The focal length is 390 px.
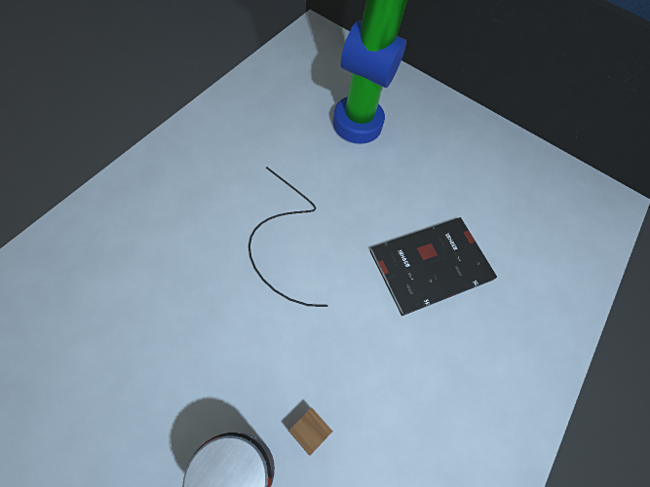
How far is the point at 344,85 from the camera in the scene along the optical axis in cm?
83.0

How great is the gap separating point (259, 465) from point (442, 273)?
40.2 centimetres

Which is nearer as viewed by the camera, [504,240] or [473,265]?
[473,265]

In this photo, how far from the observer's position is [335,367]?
566 millimetres

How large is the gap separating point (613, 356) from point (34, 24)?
2.803 meters

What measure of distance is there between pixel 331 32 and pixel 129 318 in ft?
2.421

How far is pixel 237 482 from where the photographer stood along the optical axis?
0.367 m

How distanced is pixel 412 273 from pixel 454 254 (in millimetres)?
84

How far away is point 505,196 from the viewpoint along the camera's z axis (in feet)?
2.416

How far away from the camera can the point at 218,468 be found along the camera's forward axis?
0.371 metres

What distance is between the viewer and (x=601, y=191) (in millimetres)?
764

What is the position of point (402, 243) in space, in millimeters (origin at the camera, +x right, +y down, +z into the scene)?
(131, 0, 655)

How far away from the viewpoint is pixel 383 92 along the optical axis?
32.75 inches

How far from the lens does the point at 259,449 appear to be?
396mm

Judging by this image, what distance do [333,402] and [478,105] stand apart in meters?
0.675

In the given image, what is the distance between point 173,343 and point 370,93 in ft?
1.672

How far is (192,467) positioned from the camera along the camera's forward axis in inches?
14.56

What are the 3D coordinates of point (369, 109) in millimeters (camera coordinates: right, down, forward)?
(81, -240, 710)

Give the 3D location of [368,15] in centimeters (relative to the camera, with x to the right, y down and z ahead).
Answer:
(6.3, -32.6, 57.0)
